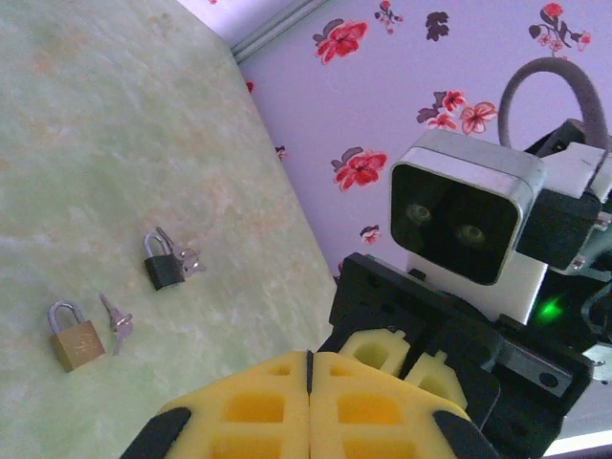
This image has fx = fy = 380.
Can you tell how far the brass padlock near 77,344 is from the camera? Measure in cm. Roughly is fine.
23
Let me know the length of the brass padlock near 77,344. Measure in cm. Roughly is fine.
4
